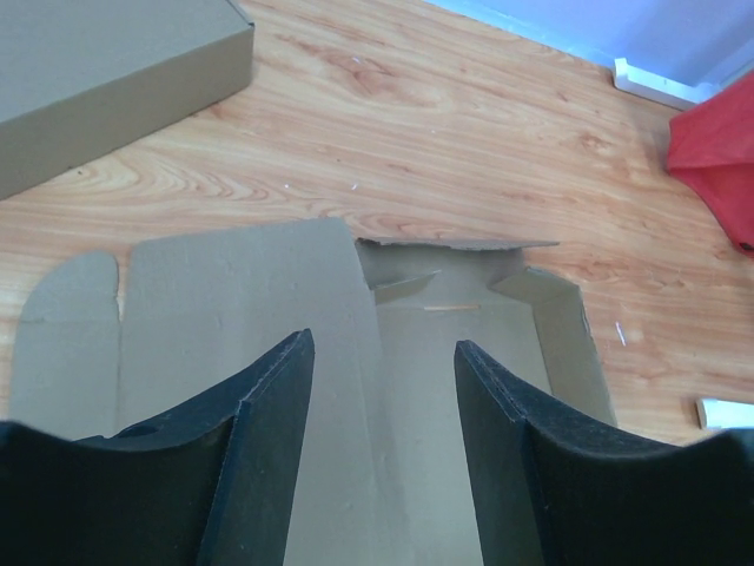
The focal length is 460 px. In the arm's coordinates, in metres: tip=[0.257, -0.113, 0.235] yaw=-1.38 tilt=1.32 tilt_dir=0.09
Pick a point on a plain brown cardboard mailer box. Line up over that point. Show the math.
Plain brown cardboard mailer box: at (383, 489)
Spot straight below the gripper: (278, 428)
Error right in the picture ≈ 0.064 m
Error up in the picture ≈ -0.041 m
Picture right, in the arm's axes = (cos(yaw), sin(yaw)) = (cos(-1.38), sin(-1.38)) = (0.190, -0.982)
Picture up, in the arm's axes = (-sin(yaw), cos(yaw)) = (0.982, 0.190)
Move = error right · picture right + error up · picture up = 0.064 · (0.190, -0.982) + (-0.041) · (0.982, 0.190) = (-0.028, -0.071) m
Goal = tip + move = (0.257, -0.113) + (-0.028, -0.071) = (0.229, -0.184) m
Length of the move = √((-0.028)² + (-0.071)²) = 0.076 m
Lined up before moving (within 0.02 m)? 0.076 ≥ 0.02, so no
